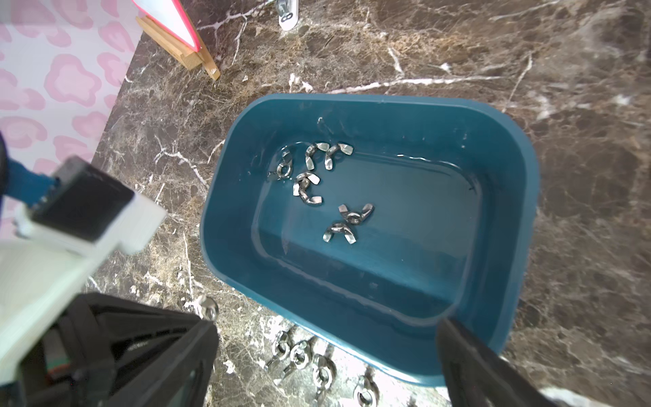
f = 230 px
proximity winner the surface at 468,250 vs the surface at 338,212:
The surface at 468,250
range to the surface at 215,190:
22.2 centimeters
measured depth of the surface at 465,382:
7.5 centimeters
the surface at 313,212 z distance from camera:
24.5 centimeters
